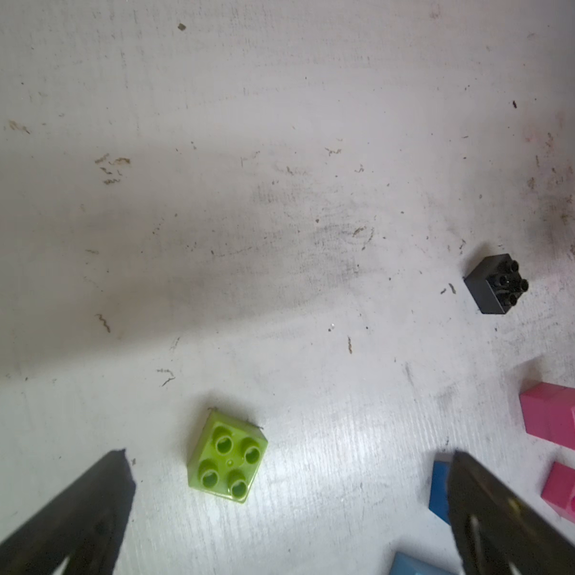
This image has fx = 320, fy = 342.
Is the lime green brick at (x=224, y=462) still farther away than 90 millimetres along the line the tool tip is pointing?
No
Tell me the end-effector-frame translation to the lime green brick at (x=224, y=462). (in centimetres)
3.2 to the left, 6.1 down and 4.6 forward
